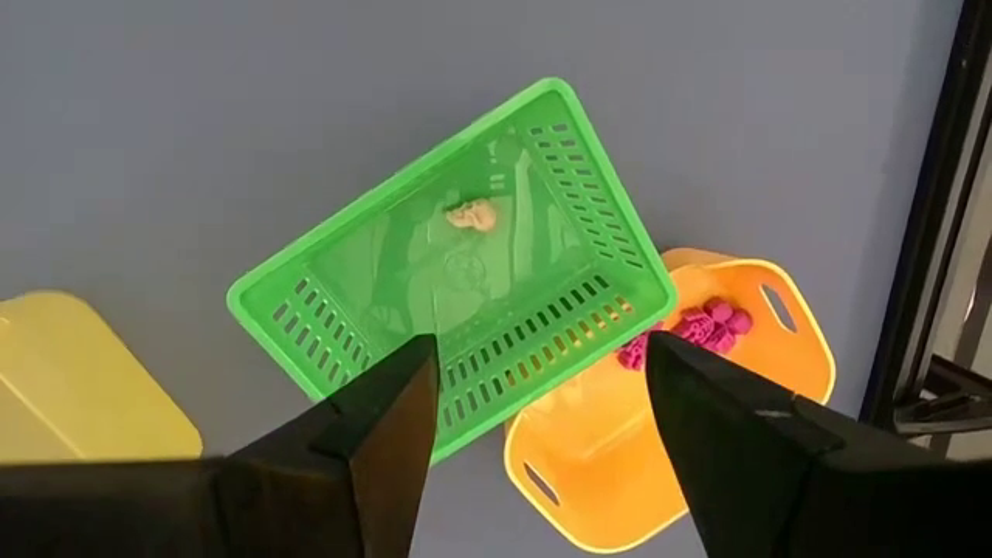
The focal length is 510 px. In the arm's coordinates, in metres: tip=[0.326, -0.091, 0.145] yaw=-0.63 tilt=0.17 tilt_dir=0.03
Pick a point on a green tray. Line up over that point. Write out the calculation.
Green tray: at (532, 293)
Where the gripper would land: (474, 239)
Offset right in the picture ≈ 0.030 m
Offset up in the picture ≈ -0.030 m
Picture right, in the arm's axes = (cos(yaw), sin(yaw)) = (cos(-0.63), sin(-0.63)) = (0.808, -0.589)
Picture up, in the arm's axes = (-sin(yaw), cos(yaw)) = (0.589, 0.808)
Move = offset right × picture right + offset up × picture up = 0.030 × (0.808, -0.589) + (-0.030) × (0.589, 0.808) = (0.007, -0.042) m
Goal = tip + move = (0.326, -0.091) + (0.007, -0.042) = (0.333, -0.133) m
Distance to move = √(0.007² + (-0.042)²) = 0.043 m
Lined up before the move (within 0.02 m)? 0.043 ≥ 0.02, so no
